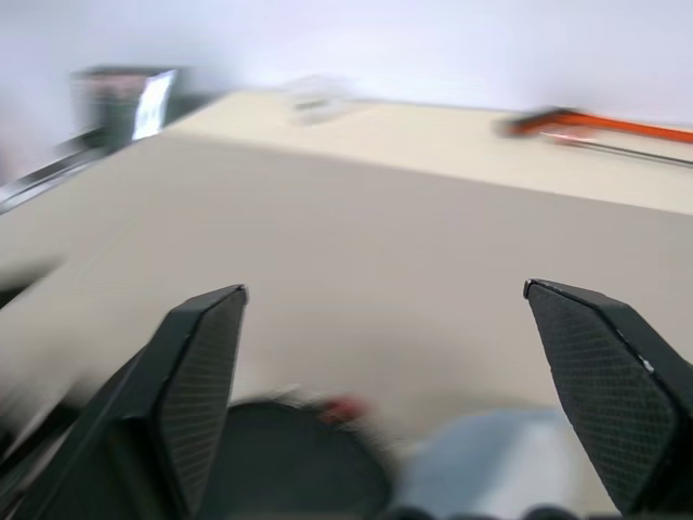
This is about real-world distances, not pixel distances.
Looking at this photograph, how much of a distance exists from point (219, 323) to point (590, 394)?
0.07m

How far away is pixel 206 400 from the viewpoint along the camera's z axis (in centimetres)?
7.5

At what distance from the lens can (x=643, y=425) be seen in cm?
6.5

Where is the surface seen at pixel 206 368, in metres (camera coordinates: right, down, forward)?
(-0.024, 0.019, 0.076)

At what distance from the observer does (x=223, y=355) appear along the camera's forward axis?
0.09 metres

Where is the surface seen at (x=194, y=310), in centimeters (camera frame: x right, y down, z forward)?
(-2.7, 0.9, 7.9)

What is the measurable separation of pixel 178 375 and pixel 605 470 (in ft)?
0.25

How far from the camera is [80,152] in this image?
0.79 metres

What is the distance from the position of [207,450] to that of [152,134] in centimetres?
81.8

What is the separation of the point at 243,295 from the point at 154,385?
0.04 m

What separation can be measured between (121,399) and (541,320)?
87 millimetres

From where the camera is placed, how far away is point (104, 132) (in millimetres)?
824

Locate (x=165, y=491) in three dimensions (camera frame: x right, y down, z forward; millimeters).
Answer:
(-27, 35, 64)

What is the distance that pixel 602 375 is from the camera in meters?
0.07

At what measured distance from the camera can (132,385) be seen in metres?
0.06

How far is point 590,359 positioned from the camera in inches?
3.08

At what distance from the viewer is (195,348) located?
7.2 centimetres
